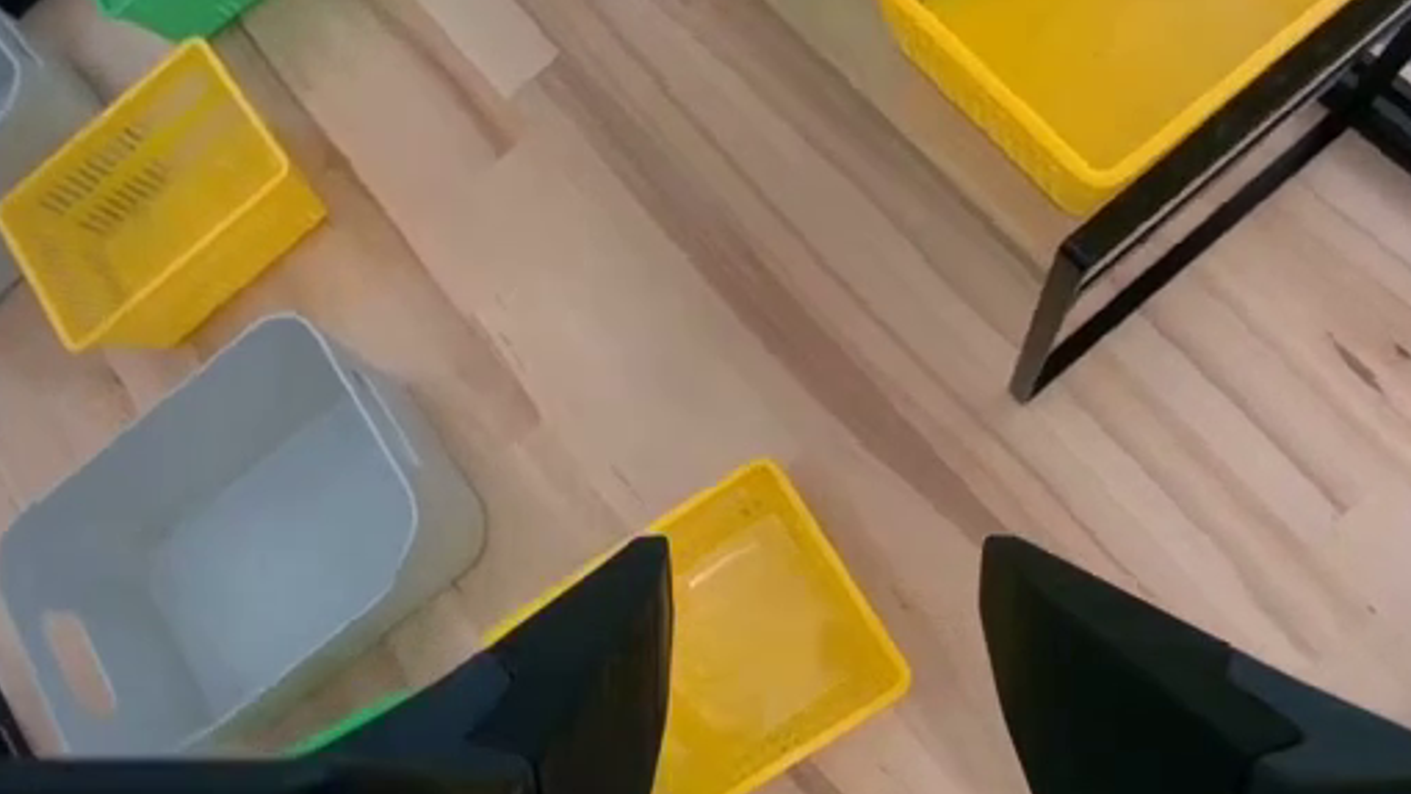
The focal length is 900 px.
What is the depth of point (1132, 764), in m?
0.072
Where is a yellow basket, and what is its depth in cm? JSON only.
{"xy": [167, 203], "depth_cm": 53.7}
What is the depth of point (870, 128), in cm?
46.5
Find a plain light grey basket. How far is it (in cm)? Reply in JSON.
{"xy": [253, 532], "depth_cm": 48.5}
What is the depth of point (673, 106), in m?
0.490
